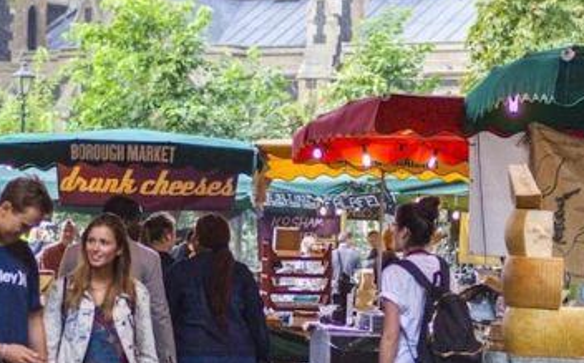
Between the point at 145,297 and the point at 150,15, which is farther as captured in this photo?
the point at 150,15

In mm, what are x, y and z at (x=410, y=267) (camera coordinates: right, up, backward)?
(563, -410, -9623)

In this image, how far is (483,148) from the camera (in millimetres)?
13663

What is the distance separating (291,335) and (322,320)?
2232mm

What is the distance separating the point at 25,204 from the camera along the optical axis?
8145 millimetres

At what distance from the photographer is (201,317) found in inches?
444

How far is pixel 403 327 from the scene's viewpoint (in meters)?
9.53

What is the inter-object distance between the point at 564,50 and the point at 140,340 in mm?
3001

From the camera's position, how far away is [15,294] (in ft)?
27.0

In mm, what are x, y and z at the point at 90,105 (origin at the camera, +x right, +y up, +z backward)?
(-5265, 1992, -53064)

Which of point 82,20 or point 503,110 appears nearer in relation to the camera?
point 503,110

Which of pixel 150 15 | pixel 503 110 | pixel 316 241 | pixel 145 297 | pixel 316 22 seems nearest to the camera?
pixel 145 297

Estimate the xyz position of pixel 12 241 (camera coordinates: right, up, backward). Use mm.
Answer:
(-1137, -243, -8251)

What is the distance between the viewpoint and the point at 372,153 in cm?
1609

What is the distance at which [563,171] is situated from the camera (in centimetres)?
1295

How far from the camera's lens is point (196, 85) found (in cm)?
5385

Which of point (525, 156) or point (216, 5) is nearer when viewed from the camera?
point (525, 156)

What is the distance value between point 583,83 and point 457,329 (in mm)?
1748

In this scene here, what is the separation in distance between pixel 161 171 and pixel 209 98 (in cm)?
3523

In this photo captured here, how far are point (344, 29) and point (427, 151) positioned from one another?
52.0 m

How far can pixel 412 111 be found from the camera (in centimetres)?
1334

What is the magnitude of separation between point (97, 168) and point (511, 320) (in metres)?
9.44

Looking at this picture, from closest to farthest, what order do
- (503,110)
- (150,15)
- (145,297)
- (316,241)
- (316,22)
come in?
(145,297) → (503,110) → (316,241) → (150,15) → (316,22)
